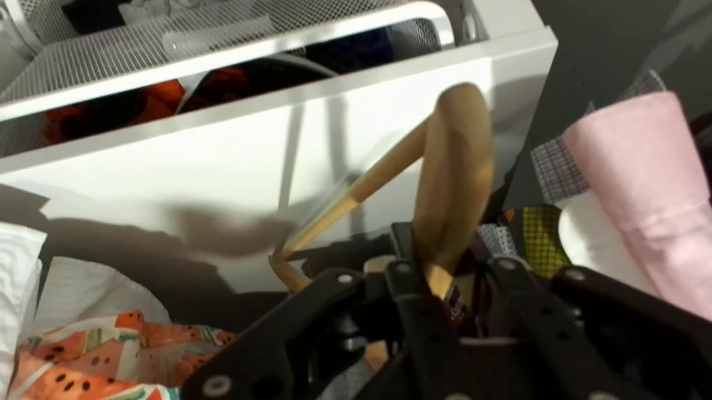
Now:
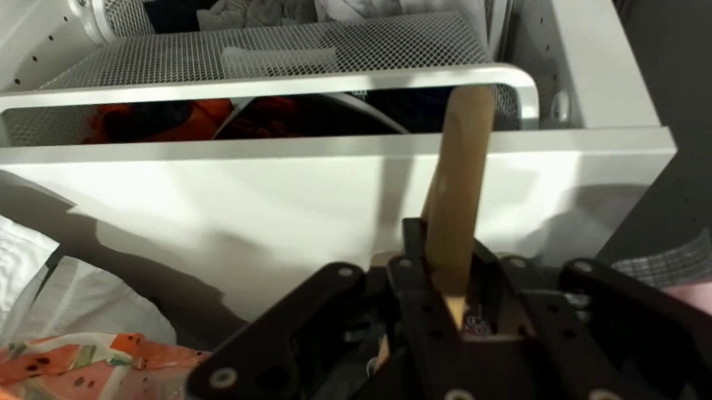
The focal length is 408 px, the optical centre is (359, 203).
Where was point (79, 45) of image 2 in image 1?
[8, 60]
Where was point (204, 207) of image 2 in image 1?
[183, 177]
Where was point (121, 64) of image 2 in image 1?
[62, 67]
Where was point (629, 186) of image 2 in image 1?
[533, 80]
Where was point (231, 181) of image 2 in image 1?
[204, 144]
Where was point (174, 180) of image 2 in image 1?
[151, 154]
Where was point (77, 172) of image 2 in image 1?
[56, 165]
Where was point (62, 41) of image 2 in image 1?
out of view
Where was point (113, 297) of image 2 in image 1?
[110, 286]
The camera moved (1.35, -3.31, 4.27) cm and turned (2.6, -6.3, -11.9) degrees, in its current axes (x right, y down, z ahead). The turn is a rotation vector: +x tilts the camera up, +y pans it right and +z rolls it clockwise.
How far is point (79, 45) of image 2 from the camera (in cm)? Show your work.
In image 1: (8, 60)
Lens distortion: small
With the camera's turn undone = (8, 60) rotated by (-2.6, 6.3, 11.9) degrees = (115, 32)
Shift in x = 115 - 79 = 36 px
Pixels from centre = 115 - 359 = -244 px
Depth = (focal length * move right - pixels from centre * move ahead) / shift = (408 * 1.35 - (-244) * 4.27) / 36 = (550.8 - (-1041.88)) / 36 = 1592.68 / 36 = 44.2 cm
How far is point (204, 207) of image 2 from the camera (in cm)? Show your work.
In image 1: (183, 177)
Lens distortion: small
With the camera's turn undone = (183, 177) rotated by (-2.6, 6.3, 11.9) degrees = (241, 166)
Shift in y = 166 - 207 = -41 px
Pixels from centre = 166 - 203 = -37 px
Depth = (focal length * move down - pixels from centre * move ahead) / shift = (408 * (-3.31) - (-37) * 4.27) / (-41) = (-1350.48 - (-157.99)) / (-41) = -1192.49 / (-41) = 29.1 cm
